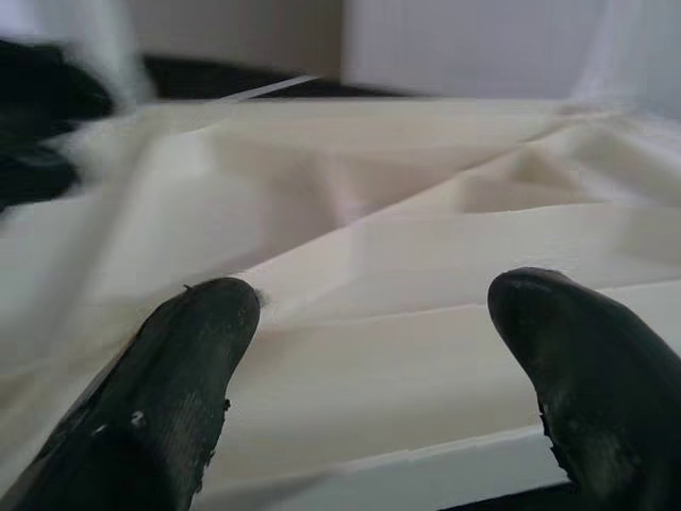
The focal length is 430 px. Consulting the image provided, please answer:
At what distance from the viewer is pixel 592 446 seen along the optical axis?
6.7 centimetres

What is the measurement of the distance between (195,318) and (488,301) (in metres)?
0.07

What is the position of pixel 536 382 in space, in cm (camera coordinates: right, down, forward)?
(3.8, 2.6, 8.4)

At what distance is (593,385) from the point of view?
2.67 inches

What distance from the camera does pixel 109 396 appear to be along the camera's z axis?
6.1cm

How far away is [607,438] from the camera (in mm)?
64

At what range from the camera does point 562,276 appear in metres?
0.09

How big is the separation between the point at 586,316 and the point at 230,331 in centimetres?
6.4

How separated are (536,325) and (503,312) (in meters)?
0.01

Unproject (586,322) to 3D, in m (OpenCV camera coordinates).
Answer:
(0.042, 0.012, 0.073)

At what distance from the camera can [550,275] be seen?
0.09 metres

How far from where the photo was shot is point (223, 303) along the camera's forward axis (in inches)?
3.33

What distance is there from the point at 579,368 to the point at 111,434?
0.07 m

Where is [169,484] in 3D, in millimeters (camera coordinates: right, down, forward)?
(-25, 34, 62)

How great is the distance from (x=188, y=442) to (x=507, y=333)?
0.224 ft

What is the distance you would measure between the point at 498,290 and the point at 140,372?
75 millimetres

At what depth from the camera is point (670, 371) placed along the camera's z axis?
0.206 feet

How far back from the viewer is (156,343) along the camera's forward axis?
69 millimetres
